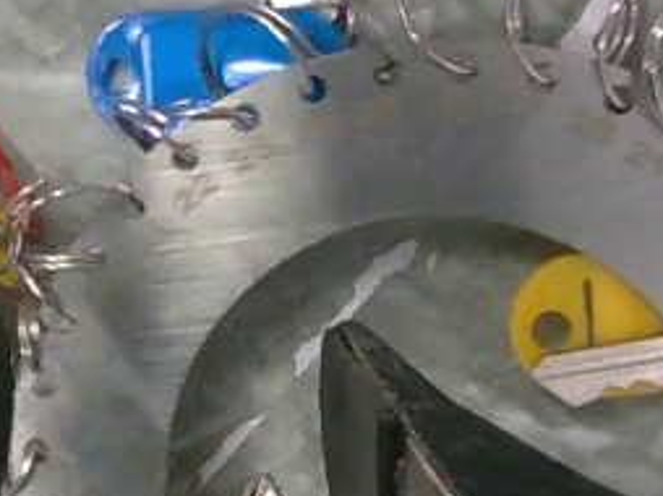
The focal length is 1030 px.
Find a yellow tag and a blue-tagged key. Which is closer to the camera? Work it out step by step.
Yellow tag: at (570, 306), depth ≈ 15.7 cm
Blue-tagged key: at (142, 63), depth ≈ 17.7 cm
Compare the depths: 15.7 < 17.7
Answer: yellow tag
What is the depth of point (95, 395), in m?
0.170
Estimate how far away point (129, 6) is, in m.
0.187
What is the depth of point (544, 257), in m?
0.164
